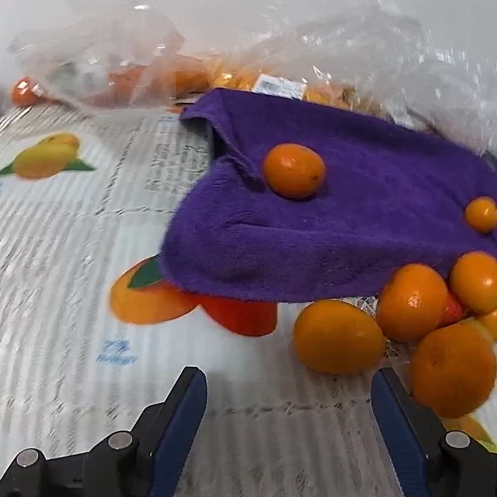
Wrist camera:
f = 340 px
Question: Suppose the red fruit at x=455, y=314 and the small orange at x=294, y=170 swapped spots. In the image, which side of the small orange at x=294, y=170 would the red fruit at x=455, y=314 then be on: left or right?
[A] left
[B] right
Answer: A

Question: From the camera's view, the red fruit at x=455, y=314 is not on which side of the small orange at x=294, y=170: left or right?
[A] right
[B] left
Answer: B

